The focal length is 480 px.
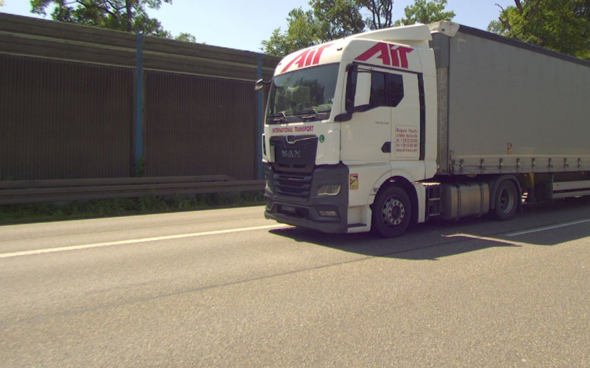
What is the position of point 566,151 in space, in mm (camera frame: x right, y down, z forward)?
(7039, -800, 11754)

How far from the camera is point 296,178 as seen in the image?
29.5 feet

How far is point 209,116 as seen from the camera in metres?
15.9

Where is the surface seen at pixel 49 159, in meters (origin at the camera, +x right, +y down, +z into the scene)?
(-6.38, -0.64, 13.57)

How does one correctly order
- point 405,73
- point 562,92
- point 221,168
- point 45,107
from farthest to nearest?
1. point 221,168
2. point 45,107
3. point 562,92
4. point 405,73

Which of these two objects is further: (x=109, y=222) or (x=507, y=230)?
(x=109, y=222)

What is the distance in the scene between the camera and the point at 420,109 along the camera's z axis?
8.79m

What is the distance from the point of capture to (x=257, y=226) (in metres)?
10.1

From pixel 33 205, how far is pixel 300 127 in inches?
294

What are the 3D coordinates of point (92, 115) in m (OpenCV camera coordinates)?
(-5.53, -1.86, 14.06)

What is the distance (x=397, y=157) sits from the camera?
8.51 metres

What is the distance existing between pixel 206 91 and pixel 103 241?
26.2 ft

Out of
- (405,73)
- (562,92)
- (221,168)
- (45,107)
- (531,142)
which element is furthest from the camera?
(221,168)

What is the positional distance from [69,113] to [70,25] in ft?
7.70

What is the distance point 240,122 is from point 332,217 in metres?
9.11

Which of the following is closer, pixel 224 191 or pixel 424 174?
pixel 424 174

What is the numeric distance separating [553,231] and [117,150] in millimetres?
11576

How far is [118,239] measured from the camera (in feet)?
29.1

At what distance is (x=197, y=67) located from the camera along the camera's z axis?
15733 millimetres

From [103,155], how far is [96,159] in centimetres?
23

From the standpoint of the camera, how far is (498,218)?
35.0 ft

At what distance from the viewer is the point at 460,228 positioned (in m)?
9.31

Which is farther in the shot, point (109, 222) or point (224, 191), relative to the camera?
point (224, 191)
